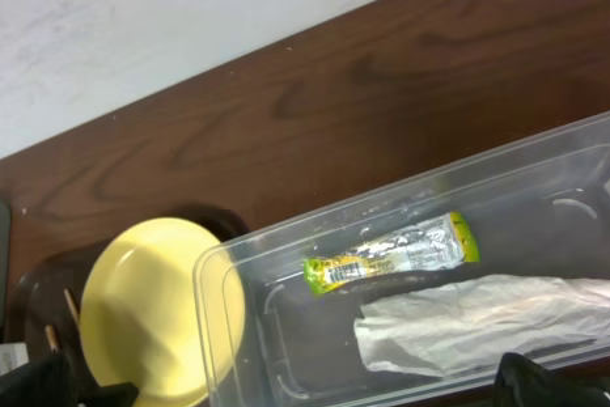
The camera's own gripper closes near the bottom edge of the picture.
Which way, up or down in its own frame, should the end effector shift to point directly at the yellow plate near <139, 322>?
down
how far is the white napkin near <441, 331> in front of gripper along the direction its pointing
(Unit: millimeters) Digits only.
189
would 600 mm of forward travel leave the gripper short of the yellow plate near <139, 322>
No.
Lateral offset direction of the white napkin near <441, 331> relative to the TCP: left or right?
right
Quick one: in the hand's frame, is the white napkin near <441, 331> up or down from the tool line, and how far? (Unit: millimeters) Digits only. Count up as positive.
-129
